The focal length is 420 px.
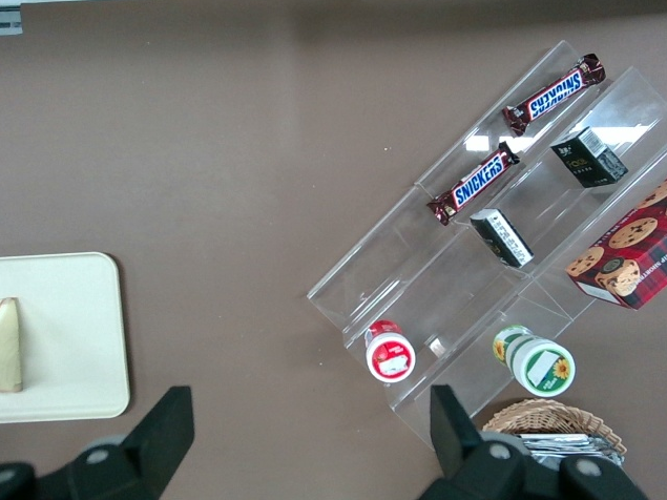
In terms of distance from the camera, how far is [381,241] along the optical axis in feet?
1.999

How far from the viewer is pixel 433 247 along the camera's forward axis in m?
0.608

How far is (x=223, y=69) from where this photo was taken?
588 mm

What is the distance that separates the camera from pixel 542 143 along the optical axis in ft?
1.891

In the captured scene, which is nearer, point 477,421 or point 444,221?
point 444,221

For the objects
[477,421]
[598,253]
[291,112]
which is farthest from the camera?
[477,421]

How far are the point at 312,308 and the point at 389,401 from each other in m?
0.174

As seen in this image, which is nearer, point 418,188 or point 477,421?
point 418,188

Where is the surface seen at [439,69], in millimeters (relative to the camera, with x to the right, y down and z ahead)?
(151, -257, 591)

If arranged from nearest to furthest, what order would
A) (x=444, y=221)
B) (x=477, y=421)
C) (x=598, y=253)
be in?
(x=598, y=253) → (x=444, y=221) → (x=477, y=421)

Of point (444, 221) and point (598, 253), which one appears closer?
point (598, 253)

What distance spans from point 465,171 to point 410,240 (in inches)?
4.99

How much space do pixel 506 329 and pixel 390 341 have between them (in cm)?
14.1

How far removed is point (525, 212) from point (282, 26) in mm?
434

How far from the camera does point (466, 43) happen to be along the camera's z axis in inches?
23.15

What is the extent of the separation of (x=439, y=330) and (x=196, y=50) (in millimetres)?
526

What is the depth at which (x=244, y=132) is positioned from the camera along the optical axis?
596 millimetres

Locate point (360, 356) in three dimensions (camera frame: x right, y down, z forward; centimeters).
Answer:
(3.9, 15.3, 59.8)

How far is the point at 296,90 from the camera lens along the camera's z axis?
1.937 feet

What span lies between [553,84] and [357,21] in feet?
0.901

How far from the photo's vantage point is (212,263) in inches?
24.02

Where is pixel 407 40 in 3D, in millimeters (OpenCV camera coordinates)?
(104, -297, 587)

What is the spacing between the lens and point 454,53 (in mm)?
589
